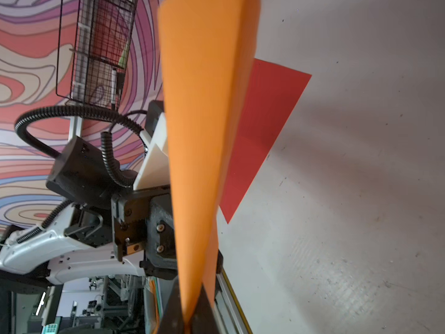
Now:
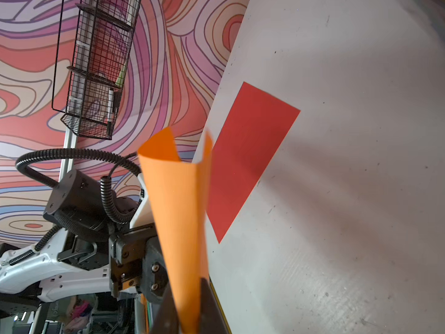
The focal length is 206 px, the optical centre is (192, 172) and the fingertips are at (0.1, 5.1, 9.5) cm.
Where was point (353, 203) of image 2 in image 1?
[374, 160]
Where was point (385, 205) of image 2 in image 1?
[410, 158]
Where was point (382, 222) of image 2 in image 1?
[407, 177]
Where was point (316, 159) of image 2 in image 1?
[331, 121]
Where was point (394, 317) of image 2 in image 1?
[423, 275]
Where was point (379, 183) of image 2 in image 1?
[403, 135]
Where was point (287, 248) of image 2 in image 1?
[301, 218]
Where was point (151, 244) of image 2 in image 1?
[156, 202]
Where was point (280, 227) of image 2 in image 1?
[292, 198]
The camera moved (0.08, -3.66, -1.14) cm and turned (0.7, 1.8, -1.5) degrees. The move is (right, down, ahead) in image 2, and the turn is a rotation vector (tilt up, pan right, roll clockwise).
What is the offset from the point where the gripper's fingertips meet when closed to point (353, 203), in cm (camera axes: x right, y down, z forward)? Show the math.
Same point in image 1: (374, 160)
Lens distortion: small, but non-square pixels can throw off triangulation
Depth ≈ 23.7 cm
Right of the camera ≈ 18.7 cm
Down from the camera ≈ 3.3 cm
From the fingertips = (right, down, depth) - fingertips = (18.7, 3.3, 23.7) - (0.1, 5.1, 9.5) = (18.6, -1.8, 14.2) cm
Is that point where the fingertips would close? no
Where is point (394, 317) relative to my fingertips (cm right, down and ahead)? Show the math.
Same point in image 1: (423, 275)
Lens distortion: small, but non-square pixels can throw off triangulation
Depth ≈ 18.8 cm
Right of the camera ≈ 18.6 cm
Down from the camera ≈ 12.4 cm
From the fingertips = (right, down, depth) - fingertips = (18.6, 12.4, 18.8) - (0.1, 5.1, 9.5) = (18.5, 7.3, 9.3) cm
Is that point where the fingertips would close? no
